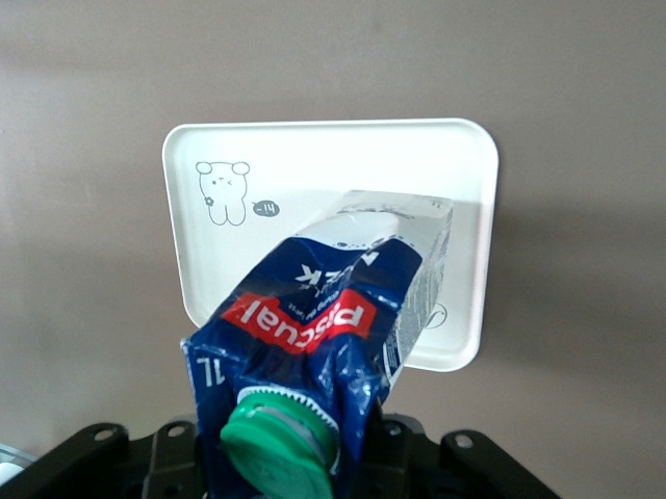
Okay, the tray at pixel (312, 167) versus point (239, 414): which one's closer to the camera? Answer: point (239, 414)
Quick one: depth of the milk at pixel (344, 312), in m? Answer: roughly 0.114 m
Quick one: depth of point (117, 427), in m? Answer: roughly 0.111 m
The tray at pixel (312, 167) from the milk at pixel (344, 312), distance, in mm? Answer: roughly 258 mm
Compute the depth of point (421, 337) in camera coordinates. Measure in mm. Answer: roughly 364 mm
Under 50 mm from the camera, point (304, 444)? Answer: no
